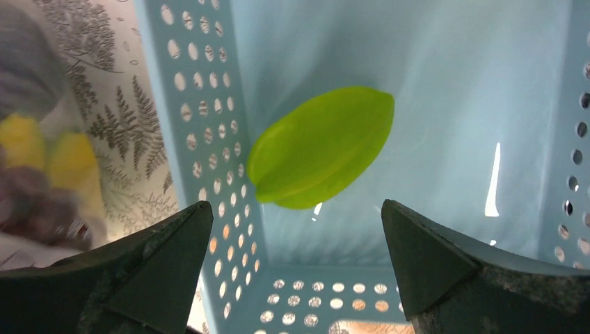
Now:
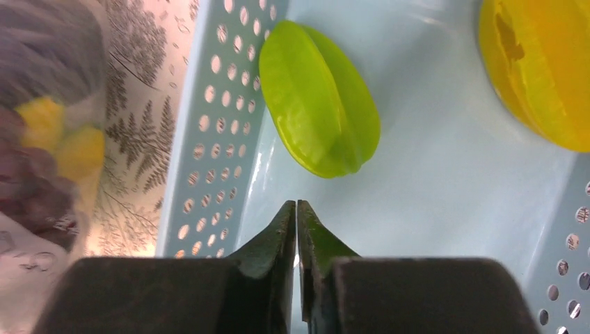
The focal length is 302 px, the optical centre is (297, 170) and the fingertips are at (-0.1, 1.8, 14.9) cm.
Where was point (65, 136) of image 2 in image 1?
[46, 147]
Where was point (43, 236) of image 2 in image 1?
[60, 245]
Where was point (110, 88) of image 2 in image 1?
[75, 87]
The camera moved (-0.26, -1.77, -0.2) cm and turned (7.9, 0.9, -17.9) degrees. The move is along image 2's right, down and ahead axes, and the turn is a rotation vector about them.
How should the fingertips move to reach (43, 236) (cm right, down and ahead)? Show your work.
Same point in image 1: (60, 245)
Lens distortion: small
Corrected for the turn = (60, 245) rotated by (-7.9, -0.9, 17.9) degrees = (27, 209)
Disparity in y = 209 - 236 = -27 px
Pixels from centre = 209 - 170 = 39 px
Depth = (focal length * move down - pixels from centre * move ahead) / disparity = (302 * (-1.77) - 39 * (-0.2)) / (-27) = (-534.54 - (-7.8)) / (-27) = -526.74 / (-27) = 19.5 cm
Right of the camera ~ -16.7 cm
Down from the camera ~ 4.3 cm
Offset = (right, down, depth) - fingertips = (-16.7, 4.3, 19.5) - (-0.1, 1.8, 14.9) = (-16.6, 2.5, 4.6) cm
Between the fingers? no
